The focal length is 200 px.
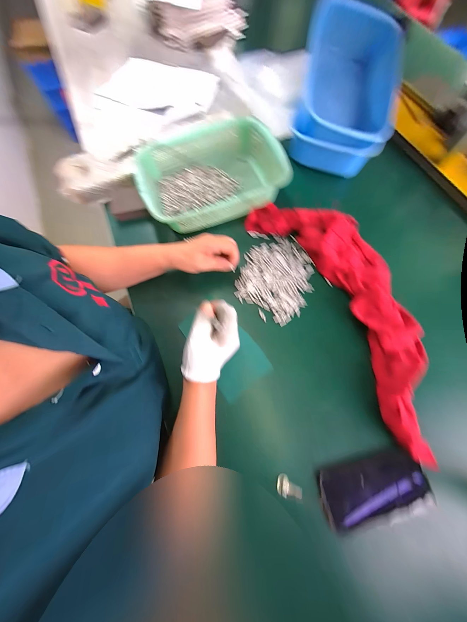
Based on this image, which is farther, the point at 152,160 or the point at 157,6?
the point at 157,6

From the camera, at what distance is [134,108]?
22.68 inches

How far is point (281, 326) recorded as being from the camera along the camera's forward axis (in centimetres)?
39.4

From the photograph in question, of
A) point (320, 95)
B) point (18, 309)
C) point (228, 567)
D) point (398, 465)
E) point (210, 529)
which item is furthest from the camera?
point (320, 95)

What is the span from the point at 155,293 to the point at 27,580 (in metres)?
0.356

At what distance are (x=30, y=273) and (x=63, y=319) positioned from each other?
0.198ft

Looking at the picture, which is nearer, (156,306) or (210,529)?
(156,306)

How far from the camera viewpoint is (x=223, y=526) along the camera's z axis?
1.689 ft

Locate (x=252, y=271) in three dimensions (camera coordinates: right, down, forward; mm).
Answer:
(39, -82, 427)

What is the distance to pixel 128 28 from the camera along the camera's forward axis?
2.289 feet

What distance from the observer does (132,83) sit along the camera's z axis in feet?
1.975

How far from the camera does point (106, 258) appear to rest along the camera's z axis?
352 millimetres

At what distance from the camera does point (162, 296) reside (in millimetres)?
416

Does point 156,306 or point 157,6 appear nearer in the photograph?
point 156,306

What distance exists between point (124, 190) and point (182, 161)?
155mm

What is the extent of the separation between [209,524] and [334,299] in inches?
25.21

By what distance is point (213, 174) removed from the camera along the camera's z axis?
491 millimetres

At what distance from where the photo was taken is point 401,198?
546 mm

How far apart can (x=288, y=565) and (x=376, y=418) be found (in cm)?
39.8

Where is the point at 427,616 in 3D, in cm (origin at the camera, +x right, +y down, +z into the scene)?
(33.7, 53.0, 35.2)

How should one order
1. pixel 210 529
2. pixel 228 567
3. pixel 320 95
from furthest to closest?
pixel 320 95, pixel 210 529, pixel 228 567

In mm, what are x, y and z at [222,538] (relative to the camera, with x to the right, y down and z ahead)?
(-26, 545, 485)

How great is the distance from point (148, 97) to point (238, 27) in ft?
1.529
